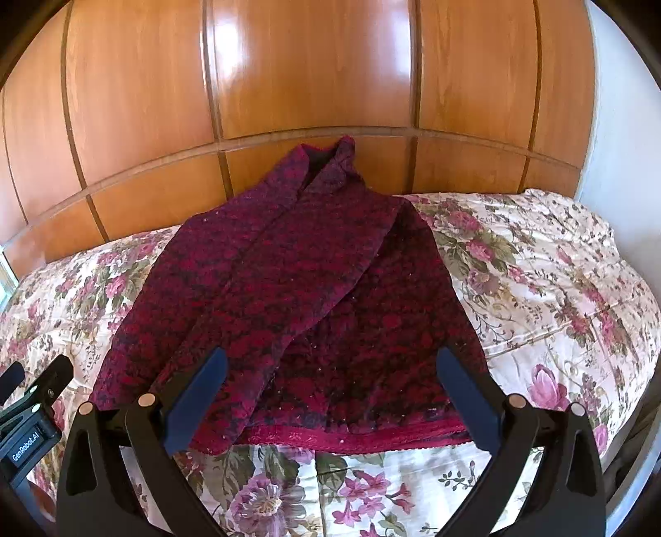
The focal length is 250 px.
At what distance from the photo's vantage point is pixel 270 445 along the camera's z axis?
164mm

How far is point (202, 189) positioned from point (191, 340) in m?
0.399

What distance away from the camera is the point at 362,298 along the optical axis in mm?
250

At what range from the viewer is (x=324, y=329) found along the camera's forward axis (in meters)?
0.213

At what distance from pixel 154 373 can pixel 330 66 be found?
1.685ft

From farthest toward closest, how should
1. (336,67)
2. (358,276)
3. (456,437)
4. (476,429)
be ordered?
(336,67) → (358,276) → (456,437) → (476,429)

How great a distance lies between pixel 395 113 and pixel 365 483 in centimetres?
55.8

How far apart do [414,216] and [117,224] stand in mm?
665

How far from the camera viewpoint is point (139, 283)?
314mm

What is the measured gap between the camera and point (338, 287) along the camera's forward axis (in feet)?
0.753

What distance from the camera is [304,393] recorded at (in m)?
0.153

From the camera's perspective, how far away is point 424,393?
0.152 m

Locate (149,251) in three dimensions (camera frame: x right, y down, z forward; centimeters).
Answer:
(-32.4, -4.1, 36.8)

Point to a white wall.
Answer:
[620, 123]

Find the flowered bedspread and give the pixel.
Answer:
[537,298]

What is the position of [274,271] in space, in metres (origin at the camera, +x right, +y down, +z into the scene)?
(-0.055, -0.003, 0.244)

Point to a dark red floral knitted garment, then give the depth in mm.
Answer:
(288, 289), 223 mm

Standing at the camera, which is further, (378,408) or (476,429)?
(378,408)

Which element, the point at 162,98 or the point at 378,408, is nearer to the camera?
the point at 378,408

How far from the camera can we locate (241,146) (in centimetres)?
42.1
